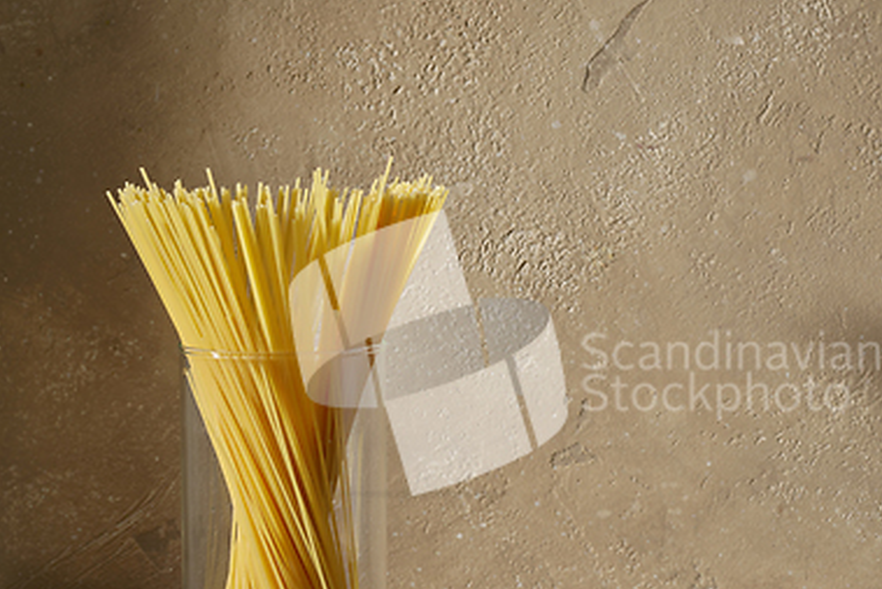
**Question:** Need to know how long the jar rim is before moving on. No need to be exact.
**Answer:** around 4 inches

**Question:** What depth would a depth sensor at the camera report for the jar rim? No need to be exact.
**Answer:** Looks like 26 inches.

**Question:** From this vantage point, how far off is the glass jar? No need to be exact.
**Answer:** About 26 inches.

